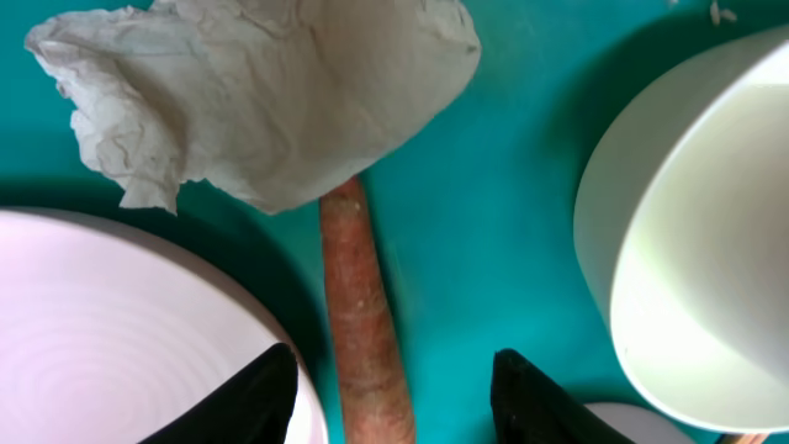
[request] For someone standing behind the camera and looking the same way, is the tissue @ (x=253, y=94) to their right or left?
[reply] left
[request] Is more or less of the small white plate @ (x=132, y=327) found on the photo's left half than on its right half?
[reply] more
